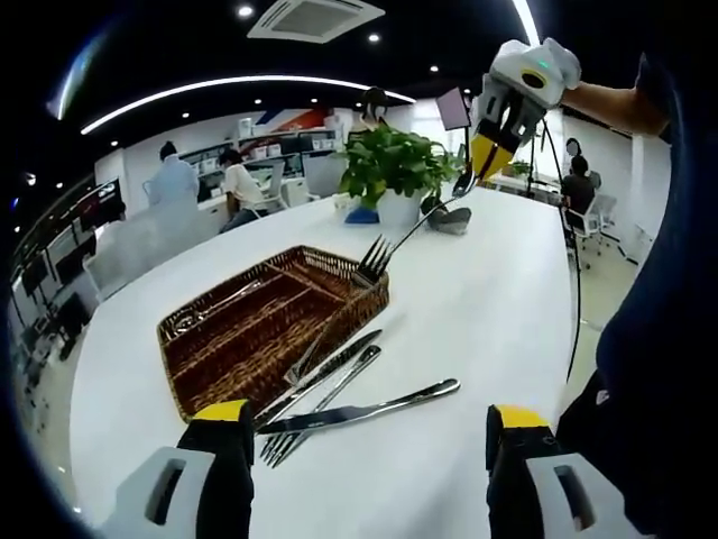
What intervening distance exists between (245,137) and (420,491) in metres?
4.573

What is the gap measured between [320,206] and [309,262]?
65.8 centimetres

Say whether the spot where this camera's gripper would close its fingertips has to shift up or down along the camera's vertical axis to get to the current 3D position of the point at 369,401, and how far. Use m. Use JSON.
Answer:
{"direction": "down", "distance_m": 0.073}

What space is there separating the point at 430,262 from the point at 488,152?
1.047ft

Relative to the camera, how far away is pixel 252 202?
190.5 centimetres

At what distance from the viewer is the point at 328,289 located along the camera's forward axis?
0.427 metres

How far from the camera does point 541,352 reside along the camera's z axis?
269 mm

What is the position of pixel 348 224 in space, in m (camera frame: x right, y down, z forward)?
(-0.081, -0.221, 0.773)

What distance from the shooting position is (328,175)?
7.312 ft

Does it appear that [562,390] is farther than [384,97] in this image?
No

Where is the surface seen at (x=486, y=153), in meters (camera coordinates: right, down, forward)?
(0.123, -0.148, 0.204)

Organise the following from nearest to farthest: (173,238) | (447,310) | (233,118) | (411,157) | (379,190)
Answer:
(447,310) → (411,157) → (379,190) → (173,238) → (233,118)

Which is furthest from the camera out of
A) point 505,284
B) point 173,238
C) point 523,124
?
point 173,238

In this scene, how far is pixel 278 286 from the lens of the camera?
403mm

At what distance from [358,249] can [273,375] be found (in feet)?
1.338

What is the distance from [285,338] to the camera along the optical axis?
0.325m

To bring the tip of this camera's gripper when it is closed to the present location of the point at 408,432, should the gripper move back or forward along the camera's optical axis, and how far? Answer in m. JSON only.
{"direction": "forward", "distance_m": 0.082}

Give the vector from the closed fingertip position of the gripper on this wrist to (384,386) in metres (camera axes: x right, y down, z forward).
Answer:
(0.016, 0.061, 0.134)

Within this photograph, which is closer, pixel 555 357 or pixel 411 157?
pixel 555 357

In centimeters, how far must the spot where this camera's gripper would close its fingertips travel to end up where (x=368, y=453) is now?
12.6

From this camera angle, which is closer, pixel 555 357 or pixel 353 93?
pixel 555 357

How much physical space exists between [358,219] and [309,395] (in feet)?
2.042

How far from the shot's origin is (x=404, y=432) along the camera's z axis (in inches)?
8.15

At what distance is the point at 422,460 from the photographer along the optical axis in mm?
179

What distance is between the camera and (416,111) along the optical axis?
418.7 cm

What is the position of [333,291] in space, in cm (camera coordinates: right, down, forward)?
(-6.9, 0.3, 41.9)

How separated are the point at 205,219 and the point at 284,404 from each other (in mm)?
2615
